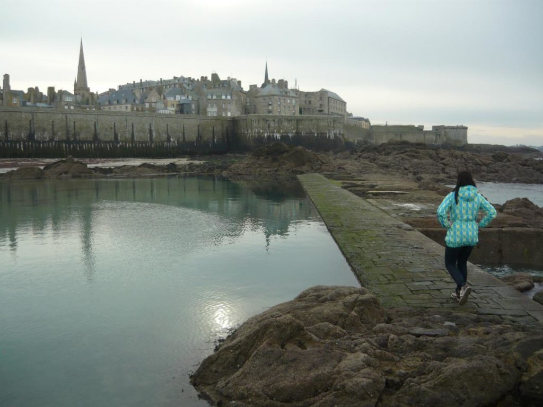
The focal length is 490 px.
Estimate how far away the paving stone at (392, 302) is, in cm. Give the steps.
Endpoints: (380, 302), (405, 302)
Physical span ≈ 25.5 cm
Span in pixels = 405 − 380 = 25 px
Depth = focal length × physical span / span in pixels = 490 × 25.5 / 25 = 499.8 cm
